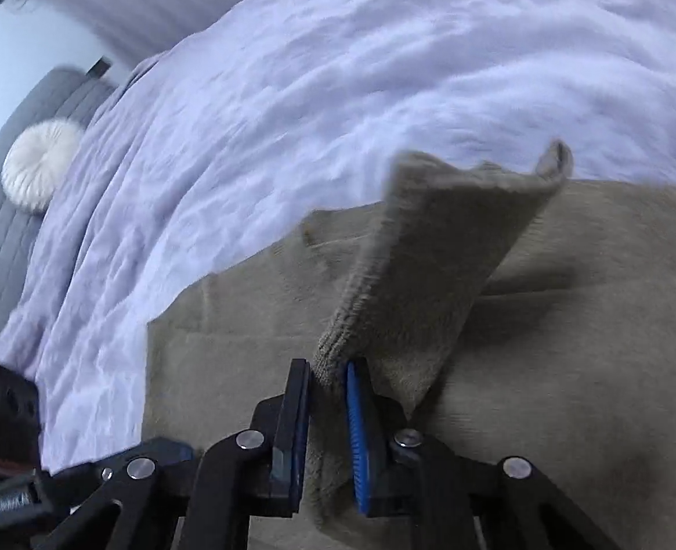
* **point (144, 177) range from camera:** 56.5 cm
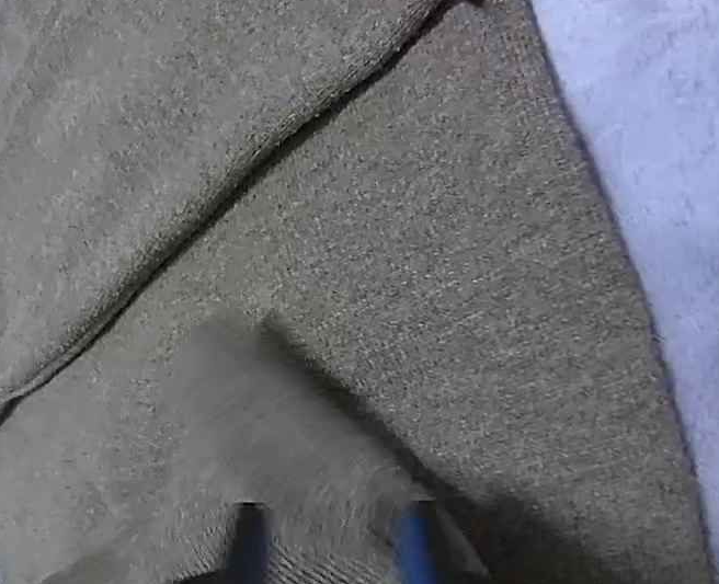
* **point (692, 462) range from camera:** 11.2 cm
